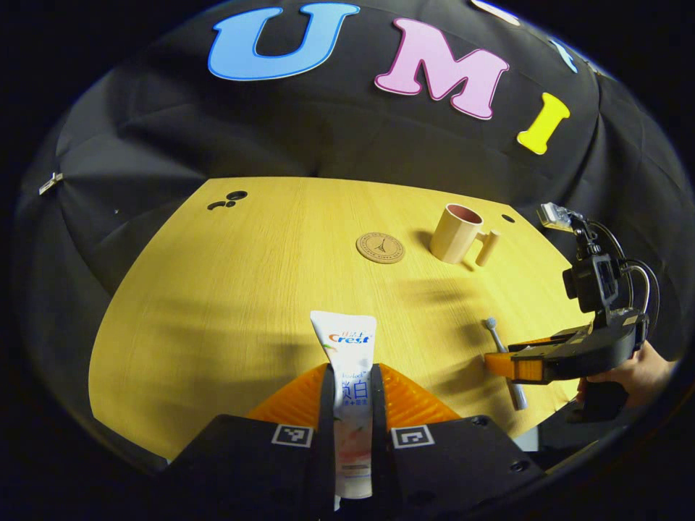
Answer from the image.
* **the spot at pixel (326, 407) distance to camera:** 88 mm
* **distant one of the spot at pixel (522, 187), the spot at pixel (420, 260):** the spot at pixel (522, 187)
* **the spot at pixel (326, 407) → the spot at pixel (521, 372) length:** 226 mm
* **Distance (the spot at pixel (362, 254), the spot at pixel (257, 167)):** 423 mm
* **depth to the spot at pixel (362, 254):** 406 mm
